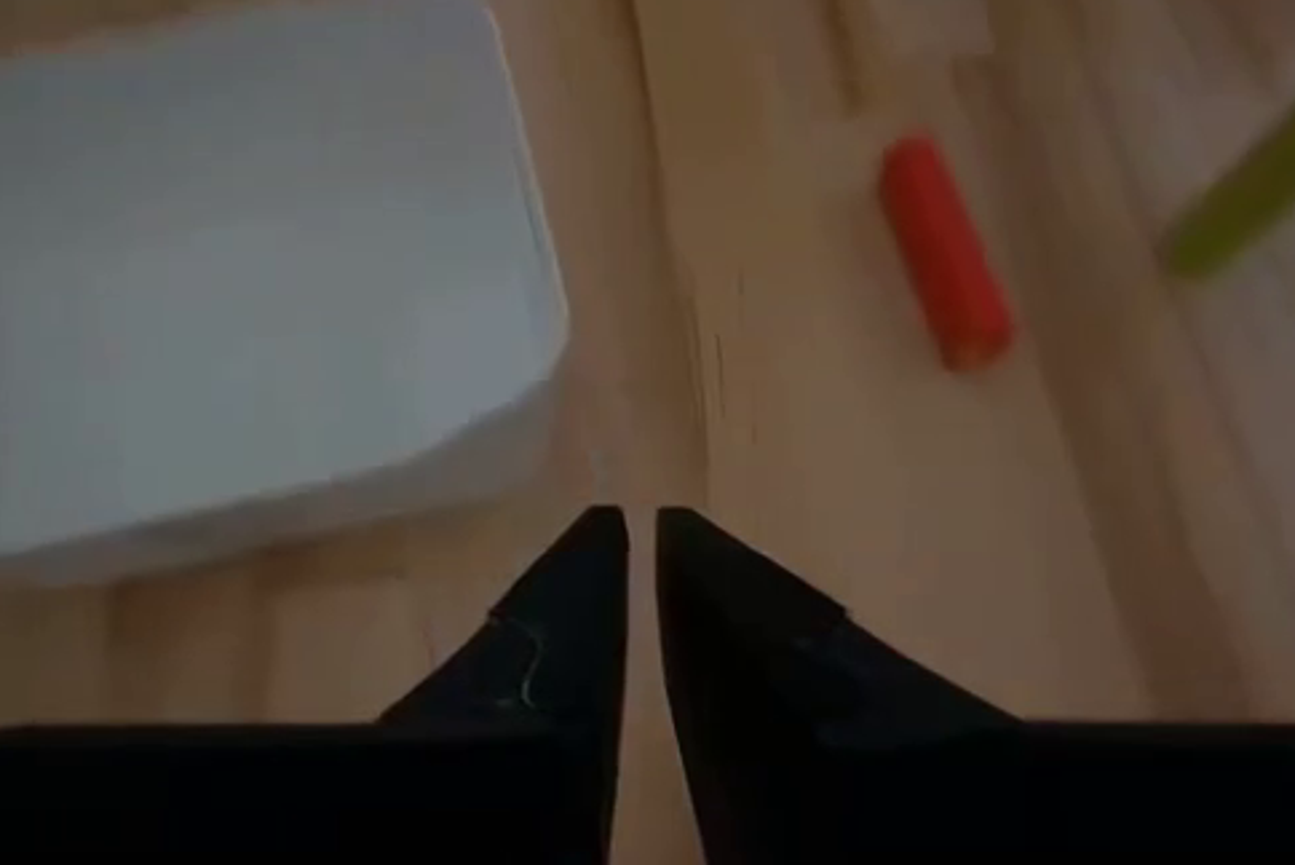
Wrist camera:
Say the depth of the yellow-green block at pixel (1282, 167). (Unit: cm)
It's roughly 24.1 centimeters from the lens.
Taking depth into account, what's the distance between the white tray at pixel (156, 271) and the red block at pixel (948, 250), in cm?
Around 26.4 centimeters, point to point.
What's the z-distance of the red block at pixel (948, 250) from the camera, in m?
0.271 meters from the camera.
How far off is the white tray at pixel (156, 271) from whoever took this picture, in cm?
Around 30.2 centimeters.
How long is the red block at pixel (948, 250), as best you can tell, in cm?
I'd say 7.9 centimeters.
